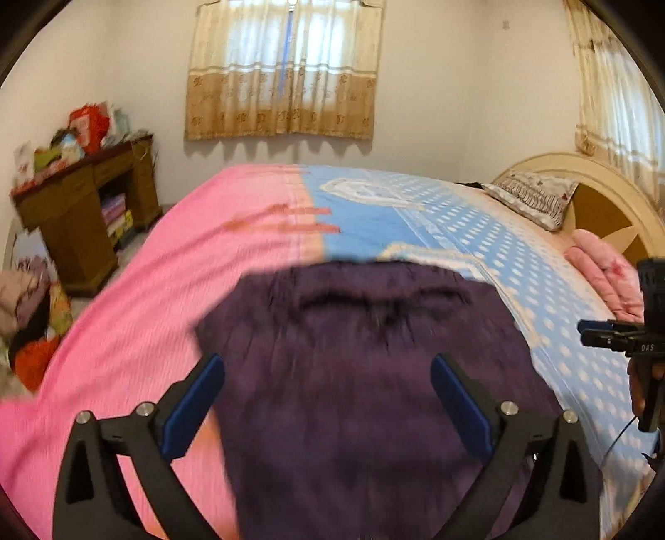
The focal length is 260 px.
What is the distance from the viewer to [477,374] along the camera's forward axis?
255 mm

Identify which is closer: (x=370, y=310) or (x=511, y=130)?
(x=370, y=310)

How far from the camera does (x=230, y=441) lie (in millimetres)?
181

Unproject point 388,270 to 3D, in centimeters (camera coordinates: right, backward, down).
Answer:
(11.1, -43.0, -2.1)

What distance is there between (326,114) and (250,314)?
5.900 ft

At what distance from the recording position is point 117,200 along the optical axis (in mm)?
1204

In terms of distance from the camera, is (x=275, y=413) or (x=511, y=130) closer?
(x=275, y=413)

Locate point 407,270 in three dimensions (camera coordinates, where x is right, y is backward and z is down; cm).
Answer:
(14.1, -41.4, -2.1)

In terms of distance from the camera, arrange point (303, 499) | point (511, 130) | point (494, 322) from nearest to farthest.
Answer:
point (303, 499) → point (494, 322) → point (511, 130)

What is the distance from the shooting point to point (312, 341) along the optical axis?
287 millimetres

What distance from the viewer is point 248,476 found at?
6.37 inches

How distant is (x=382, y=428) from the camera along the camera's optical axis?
210 millimetres

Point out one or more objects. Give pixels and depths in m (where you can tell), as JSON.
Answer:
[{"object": "pillow", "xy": [536, 199], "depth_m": 0.995}, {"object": "dark purple padded jacket", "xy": [358, 374], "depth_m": 0.261}, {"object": "bed cover", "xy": [136, 315], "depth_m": 0.287}, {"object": "brown desk", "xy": [79, 212]}]

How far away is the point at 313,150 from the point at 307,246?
5.241ft

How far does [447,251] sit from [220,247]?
0.496 meters

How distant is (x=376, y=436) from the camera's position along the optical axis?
20.3 centimetres

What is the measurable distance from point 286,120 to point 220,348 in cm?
179.9

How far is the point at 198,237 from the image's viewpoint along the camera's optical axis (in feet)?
1.515
